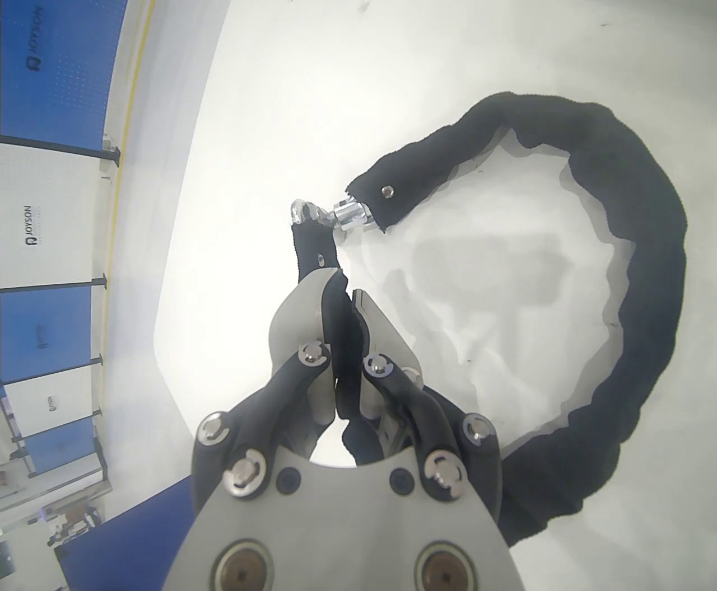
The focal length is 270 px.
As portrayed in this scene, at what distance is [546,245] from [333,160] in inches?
5.67

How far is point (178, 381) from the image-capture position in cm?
40.6

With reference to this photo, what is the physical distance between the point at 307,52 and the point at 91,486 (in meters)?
6.655

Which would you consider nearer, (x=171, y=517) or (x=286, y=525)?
(x=286, y=525)

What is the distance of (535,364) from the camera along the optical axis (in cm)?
13.1

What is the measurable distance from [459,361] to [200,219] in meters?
0.307

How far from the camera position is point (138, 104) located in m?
1.914

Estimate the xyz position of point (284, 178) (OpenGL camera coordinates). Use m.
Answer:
(-0.053, 0.097, -0.220)

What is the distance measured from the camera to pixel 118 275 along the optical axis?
103.59 inches

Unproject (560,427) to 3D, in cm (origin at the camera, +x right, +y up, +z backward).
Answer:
(10.5, -6.5, -12.6)

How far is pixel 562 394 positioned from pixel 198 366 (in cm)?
38.9

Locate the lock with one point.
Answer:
(644, 280)

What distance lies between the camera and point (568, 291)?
0.120 m

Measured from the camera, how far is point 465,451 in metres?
0.069

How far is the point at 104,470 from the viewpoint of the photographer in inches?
171.04

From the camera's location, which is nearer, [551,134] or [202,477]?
[202,477]

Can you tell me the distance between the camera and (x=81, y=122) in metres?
1.961

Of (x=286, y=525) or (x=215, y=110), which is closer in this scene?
(x=286, y=525)
